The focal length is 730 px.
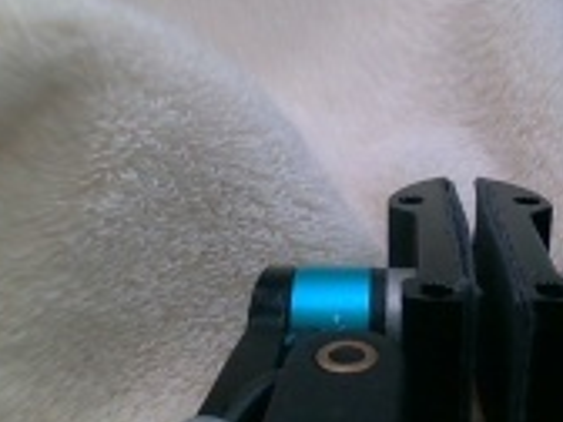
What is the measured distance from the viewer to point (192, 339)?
0.112 metres

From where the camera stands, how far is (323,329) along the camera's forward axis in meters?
0.085

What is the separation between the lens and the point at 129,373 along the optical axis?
109 millimetres

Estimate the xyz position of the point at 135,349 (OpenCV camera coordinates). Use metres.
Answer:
(-0.021, 0.020, 0.110)

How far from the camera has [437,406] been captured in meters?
0.082

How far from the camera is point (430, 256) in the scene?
0.290 feet

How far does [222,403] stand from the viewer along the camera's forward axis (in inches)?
2.90

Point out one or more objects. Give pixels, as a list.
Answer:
- cream towel (102, 75)

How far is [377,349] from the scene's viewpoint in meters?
0.073

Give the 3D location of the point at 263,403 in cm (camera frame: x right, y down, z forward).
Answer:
(-0.2, 2.0, 7.5)

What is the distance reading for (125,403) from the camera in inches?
4.19
